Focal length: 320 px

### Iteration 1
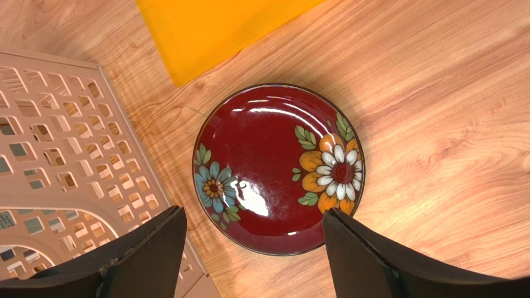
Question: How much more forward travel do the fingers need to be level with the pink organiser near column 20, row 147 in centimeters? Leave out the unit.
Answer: 6.9

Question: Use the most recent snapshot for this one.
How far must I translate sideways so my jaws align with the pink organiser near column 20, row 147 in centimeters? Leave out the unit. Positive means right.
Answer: -16.2


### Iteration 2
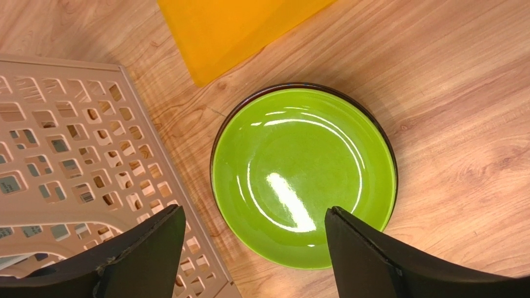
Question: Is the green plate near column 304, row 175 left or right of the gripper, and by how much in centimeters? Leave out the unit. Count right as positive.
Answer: 4.3

